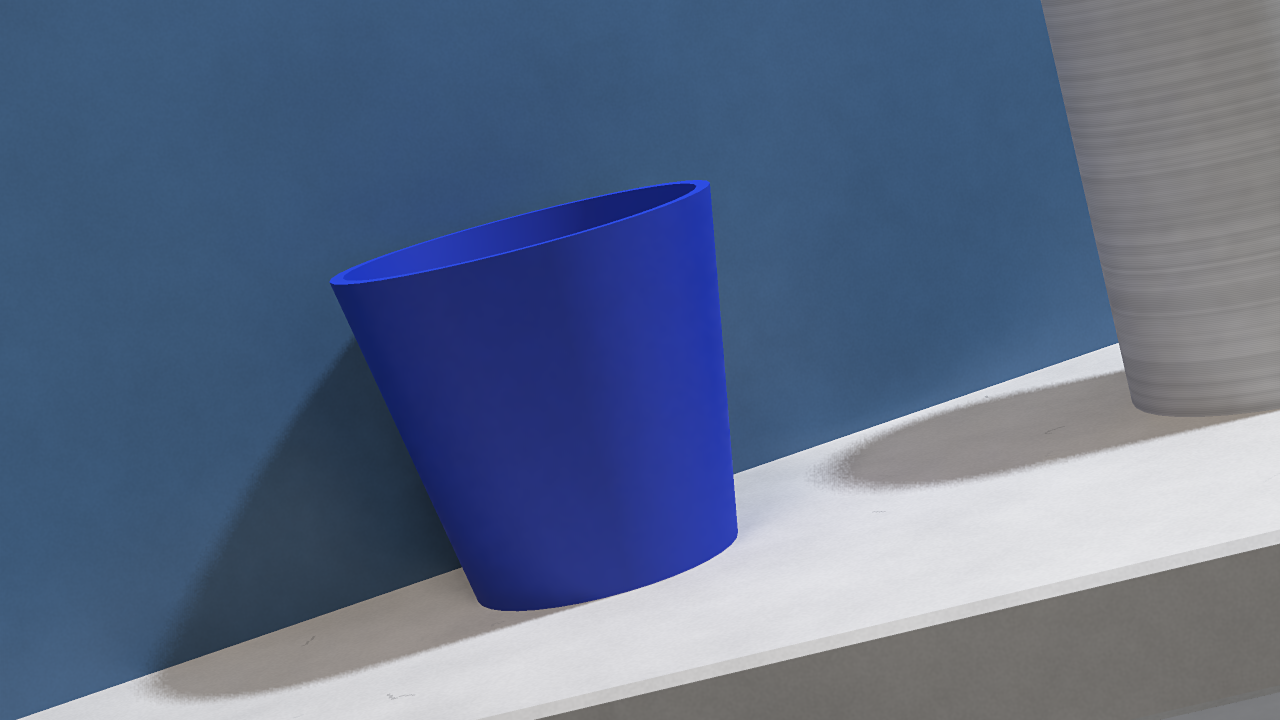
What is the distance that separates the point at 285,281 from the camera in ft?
1.877

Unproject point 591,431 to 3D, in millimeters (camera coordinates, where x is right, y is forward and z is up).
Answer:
(-10, 515, -15)

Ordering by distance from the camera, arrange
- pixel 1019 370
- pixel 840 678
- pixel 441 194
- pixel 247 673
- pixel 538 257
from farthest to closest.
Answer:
pixel 1019 370
pixel 441 194
pixel 247 673
pixel 538 257
pixel 840 678

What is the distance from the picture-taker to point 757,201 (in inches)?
24.28

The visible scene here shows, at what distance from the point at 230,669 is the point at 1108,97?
0.232 meters

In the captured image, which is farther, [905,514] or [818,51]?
[818,51]

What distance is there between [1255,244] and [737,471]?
0.147 m

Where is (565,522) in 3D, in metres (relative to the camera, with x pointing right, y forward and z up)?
(-0.016, 0.521, -0.034)

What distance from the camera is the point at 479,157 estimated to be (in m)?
0.589

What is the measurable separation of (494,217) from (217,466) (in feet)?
0.290

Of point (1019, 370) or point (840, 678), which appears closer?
point (840, 678)

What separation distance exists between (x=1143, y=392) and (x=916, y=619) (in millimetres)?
137

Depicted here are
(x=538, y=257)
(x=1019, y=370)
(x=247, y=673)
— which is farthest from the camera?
(x=1019, y=370)

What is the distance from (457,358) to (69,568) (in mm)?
111

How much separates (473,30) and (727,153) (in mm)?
72

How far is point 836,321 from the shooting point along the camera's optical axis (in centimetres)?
62.6

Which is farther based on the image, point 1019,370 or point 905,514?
point 1019,370

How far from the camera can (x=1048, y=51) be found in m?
0.646

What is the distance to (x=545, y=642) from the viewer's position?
50.3 cm

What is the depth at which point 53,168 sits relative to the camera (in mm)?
551

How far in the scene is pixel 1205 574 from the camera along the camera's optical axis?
44.9cm

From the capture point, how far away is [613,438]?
1.696ft

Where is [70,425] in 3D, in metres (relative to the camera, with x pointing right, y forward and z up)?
(-0.128, 0.555, -0.015)
